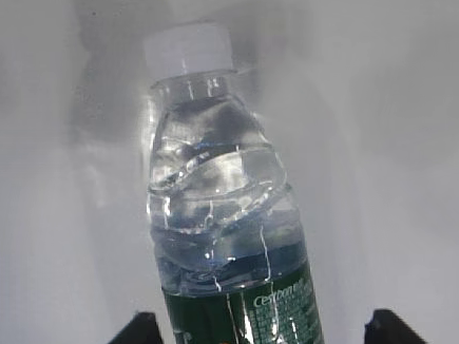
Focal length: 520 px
Prompt: In the approach direction, what's the distance between the fingertips and the bottle at pixel (238,311) (m)? Just the number.
Response: 0.056

